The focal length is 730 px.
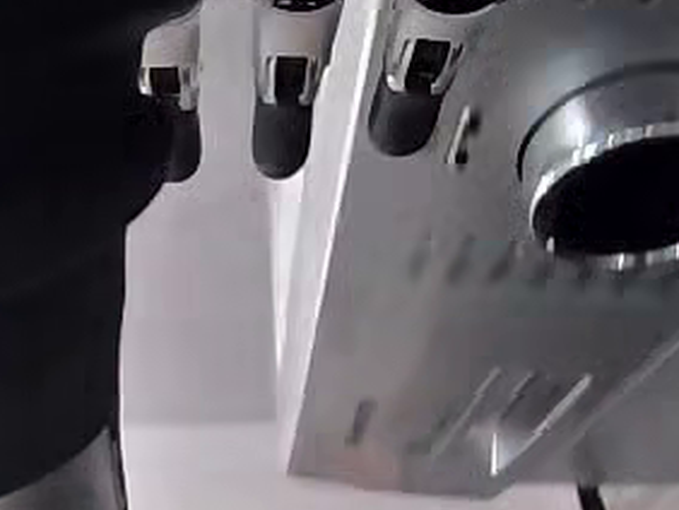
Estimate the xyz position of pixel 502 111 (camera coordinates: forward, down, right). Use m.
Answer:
(0.210, -0.037, 0.041)

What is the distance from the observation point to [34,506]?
0.058 m

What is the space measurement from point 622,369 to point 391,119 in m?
0.172

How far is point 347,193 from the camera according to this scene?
217 millimetres

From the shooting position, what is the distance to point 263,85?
16.3 centimetres

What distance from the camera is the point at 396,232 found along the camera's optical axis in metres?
0.229

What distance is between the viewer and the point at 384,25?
0.181 metres

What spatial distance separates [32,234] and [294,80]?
4.45 inches

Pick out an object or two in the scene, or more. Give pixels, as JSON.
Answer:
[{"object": "round chrome knob", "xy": [641, 193]}]

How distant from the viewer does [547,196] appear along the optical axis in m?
0.214

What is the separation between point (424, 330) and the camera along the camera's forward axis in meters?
0.266

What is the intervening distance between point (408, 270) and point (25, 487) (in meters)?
0.188

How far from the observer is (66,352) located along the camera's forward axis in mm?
57

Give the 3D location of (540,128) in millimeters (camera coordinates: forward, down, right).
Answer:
(210, -33, 51)

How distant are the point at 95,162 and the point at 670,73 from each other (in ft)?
0.584
